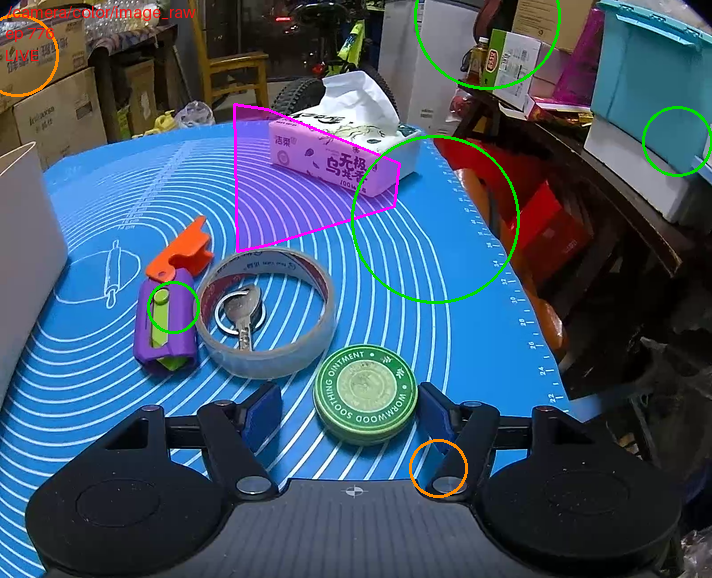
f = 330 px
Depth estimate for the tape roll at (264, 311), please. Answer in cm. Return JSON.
{"result_cm": 19.8}
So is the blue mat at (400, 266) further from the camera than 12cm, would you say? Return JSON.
{"result": true}
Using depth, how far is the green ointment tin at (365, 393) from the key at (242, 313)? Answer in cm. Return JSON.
{"result_cm": 9.0}
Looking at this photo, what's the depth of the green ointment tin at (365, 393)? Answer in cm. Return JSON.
{"result_cm": 14.9}
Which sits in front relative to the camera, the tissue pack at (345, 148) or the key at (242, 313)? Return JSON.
{"result": "key"}
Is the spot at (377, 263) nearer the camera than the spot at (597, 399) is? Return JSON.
{"result": true}
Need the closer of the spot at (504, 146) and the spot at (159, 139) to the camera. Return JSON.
{"result": "spot at (159, 139)"}
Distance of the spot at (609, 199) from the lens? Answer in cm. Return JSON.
{"result_cm": 43.1}
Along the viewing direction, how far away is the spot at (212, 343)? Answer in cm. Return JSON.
{"result_cm": 16.3}
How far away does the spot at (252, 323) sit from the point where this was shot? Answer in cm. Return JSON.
{"result_cm": 18.9}
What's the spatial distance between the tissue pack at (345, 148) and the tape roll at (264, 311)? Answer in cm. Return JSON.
{"result_cm": 16.7}
